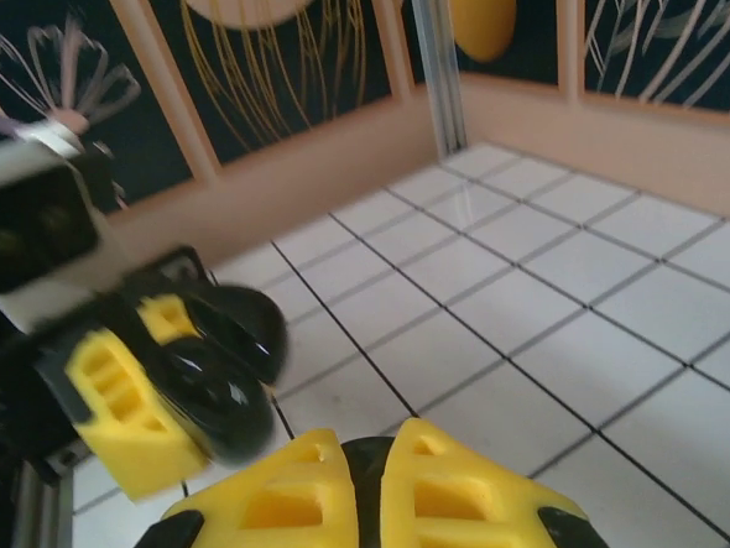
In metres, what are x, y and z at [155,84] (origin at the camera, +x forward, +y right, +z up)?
(0.653, -0.284, 0.256)

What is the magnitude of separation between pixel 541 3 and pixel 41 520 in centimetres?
77.7

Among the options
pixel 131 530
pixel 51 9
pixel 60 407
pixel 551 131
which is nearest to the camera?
pixel 60 407

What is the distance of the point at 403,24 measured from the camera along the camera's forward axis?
77.5 cm

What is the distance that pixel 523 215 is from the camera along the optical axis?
0.63m

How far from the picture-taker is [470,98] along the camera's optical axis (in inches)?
32.29

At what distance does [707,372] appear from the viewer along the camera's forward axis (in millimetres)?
385

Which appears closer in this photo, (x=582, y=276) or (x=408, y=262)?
(x=582, y=276)

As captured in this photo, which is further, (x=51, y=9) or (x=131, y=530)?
(x=51, y=9)

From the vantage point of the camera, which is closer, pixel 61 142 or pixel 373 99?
pixel 61 142

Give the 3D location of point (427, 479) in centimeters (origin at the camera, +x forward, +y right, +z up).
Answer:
(7.0, 0.9, -3.0)

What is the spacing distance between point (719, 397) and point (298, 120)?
635 millimetres

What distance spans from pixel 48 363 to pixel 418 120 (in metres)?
0.78

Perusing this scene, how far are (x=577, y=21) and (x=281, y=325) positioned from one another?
0.61 m

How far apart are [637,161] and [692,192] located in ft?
0.24

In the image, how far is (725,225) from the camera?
517 mm

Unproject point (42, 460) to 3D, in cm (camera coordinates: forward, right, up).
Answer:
(19.2, -13.0, -7.6)

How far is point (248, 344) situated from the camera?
0.14m

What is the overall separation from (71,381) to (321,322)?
401 mm

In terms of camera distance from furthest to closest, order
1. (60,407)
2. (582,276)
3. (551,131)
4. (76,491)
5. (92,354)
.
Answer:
(551,131) > (582,276) > (76,491) > (60,407) > (92,354)

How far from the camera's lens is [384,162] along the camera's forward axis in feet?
2.81

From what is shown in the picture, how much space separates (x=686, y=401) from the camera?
0.37m

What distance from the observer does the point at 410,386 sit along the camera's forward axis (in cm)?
44.8
